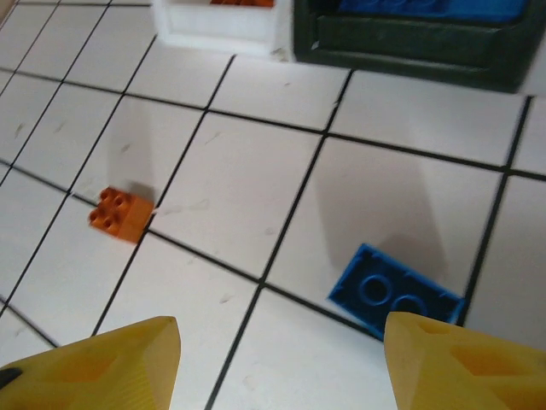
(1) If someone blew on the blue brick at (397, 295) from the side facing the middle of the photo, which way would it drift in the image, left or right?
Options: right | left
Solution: right
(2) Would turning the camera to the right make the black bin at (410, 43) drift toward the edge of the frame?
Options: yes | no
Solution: no
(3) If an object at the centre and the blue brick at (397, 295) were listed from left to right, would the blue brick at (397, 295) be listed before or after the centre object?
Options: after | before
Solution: after
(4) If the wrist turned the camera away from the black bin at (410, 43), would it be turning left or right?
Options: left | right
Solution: left
